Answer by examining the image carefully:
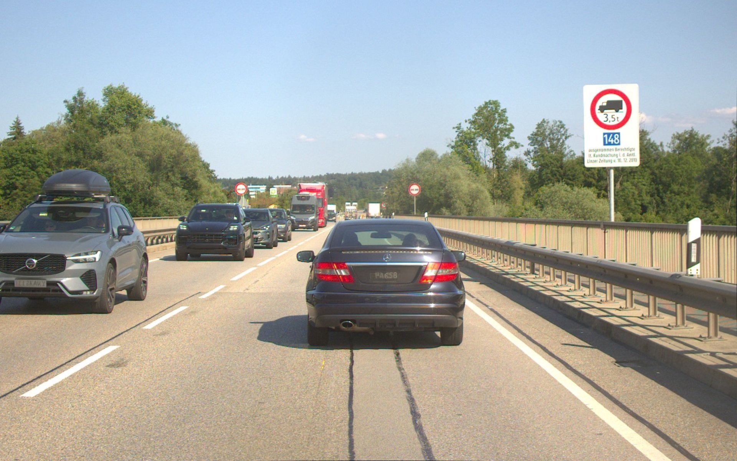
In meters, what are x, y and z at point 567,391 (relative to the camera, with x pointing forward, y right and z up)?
(11.08, 1.69, -1.38)

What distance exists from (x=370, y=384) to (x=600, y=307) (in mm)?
7496

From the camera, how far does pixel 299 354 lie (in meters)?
14.0

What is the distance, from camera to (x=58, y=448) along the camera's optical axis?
8553 millimetres

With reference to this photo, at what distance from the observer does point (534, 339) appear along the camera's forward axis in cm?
1558

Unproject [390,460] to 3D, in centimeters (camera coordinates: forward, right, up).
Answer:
(802, 15, -142)

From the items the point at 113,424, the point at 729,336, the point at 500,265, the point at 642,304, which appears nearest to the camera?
the point at 113,424

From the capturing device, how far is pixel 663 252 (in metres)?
20.5

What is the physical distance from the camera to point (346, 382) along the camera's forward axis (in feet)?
38.4

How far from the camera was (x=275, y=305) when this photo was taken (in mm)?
21326

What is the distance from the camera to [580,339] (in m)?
15.6

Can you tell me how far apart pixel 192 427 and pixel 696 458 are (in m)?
3.49

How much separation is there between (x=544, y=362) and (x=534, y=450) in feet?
15.9

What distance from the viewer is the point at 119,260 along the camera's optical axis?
18651 mm

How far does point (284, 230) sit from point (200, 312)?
3233 cm

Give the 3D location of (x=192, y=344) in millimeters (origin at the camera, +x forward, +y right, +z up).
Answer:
(14936, -1976, -1339)

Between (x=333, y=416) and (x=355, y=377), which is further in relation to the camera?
(x=355, y=377)

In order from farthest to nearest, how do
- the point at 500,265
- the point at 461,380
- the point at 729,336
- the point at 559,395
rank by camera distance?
the point at 500,265 > the point at 729,336 > the point at 461,380 > the point at 559,395

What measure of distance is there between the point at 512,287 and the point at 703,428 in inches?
658

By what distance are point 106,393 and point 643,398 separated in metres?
4.42

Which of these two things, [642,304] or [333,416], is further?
[642,304]

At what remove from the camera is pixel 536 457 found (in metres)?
8.32
